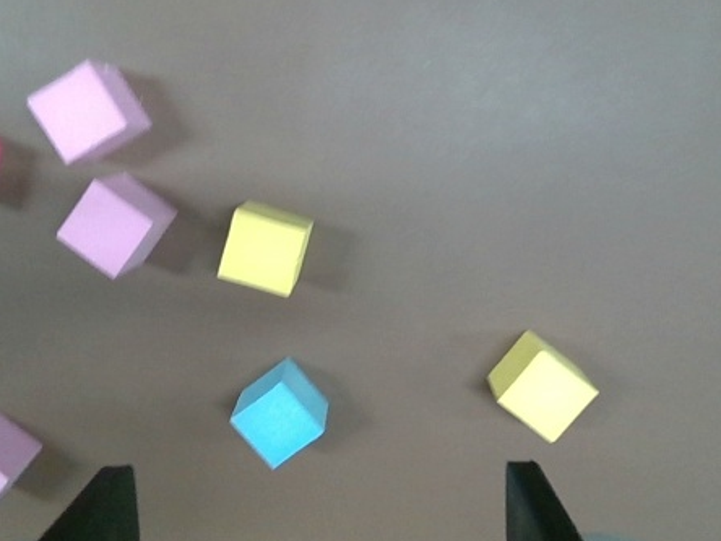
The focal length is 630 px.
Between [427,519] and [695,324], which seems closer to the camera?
[695,324]

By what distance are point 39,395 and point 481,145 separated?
19.16 inches

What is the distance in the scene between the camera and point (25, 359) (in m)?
0.613

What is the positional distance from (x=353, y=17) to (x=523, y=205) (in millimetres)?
223

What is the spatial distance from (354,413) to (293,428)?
0.079m

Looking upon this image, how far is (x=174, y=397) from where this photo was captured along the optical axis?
61.5 cm

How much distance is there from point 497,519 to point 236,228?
1.265 feet

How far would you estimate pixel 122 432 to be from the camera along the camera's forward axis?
626 mm

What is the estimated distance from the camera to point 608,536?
631mm

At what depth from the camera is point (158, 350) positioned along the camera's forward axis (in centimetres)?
60.5

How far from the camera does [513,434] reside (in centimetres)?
61.0

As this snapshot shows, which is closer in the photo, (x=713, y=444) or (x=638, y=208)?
(x=638, y=208)

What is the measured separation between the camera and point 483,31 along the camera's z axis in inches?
20.86

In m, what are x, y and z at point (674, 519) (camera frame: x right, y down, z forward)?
(0.310, 0.245, 0.624)

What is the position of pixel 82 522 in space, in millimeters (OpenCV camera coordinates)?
(-54, 49, 124)

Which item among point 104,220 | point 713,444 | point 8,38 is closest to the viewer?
point 104,220

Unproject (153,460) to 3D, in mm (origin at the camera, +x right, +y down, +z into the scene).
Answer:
(-205, 188, 631)

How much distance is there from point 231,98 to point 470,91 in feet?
0.689

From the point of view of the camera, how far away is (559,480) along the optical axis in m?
0.619

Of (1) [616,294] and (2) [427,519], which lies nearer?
(1) [616,294]

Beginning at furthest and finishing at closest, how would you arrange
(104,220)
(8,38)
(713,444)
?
1. (713,444)
2. (8,38)
3. (104,220)

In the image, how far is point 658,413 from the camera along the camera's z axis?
1.969ft

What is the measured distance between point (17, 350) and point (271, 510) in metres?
0.295
